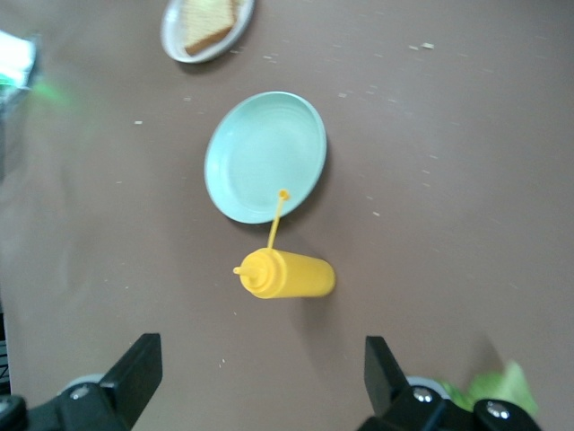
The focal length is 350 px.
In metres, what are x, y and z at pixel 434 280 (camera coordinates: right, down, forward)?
(0.163, 0.071, 0.389)

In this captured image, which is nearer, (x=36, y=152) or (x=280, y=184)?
(x=280, y=184)

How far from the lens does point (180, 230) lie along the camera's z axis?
0.578m

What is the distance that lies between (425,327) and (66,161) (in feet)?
2.624

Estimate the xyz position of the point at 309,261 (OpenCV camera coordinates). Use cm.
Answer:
(2.3, 5.0, 38.7)

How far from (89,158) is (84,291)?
281 millimetres

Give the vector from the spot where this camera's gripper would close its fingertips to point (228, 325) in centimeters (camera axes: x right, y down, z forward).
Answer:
(-7.7, 9.6, 33.5)

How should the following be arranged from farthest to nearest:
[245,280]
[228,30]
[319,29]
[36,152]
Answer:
[36,152] → [228,30] → [319,29] → [245,280]

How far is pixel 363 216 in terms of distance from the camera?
440 mm

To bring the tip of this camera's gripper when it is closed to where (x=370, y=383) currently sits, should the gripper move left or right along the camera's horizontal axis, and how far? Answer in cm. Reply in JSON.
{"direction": "right", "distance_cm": 4.3}

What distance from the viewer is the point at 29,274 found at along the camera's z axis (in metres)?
0.752

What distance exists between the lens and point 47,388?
64.8 centimetres

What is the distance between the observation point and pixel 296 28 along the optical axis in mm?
551

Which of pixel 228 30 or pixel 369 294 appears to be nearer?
pixel 369 294

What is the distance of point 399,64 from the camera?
0.459m

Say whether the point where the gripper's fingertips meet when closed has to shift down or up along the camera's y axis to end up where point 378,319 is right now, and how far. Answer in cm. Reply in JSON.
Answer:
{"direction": "down", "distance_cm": 6.0}

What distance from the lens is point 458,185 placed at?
397mm

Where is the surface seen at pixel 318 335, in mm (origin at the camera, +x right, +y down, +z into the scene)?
(37, 149, 436)

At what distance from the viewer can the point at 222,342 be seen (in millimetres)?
498

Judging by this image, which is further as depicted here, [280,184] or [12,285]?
[12,285]

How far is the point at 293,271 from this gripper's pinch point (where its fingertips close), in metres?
0.174

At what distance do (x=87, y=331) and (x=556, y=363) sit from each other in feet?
2.291

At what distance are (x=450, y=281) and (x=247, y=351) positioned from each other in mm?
278

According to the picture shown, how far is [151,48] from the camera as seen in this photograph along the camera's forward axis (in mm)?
715

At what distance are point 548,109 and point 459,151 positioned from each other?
0.095 metres

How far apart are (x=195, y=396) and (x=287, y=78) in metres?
0.495

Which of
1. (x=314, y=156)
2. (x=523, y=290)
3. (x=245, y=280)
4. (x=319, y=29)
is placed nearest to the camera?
(x=245, y=280)
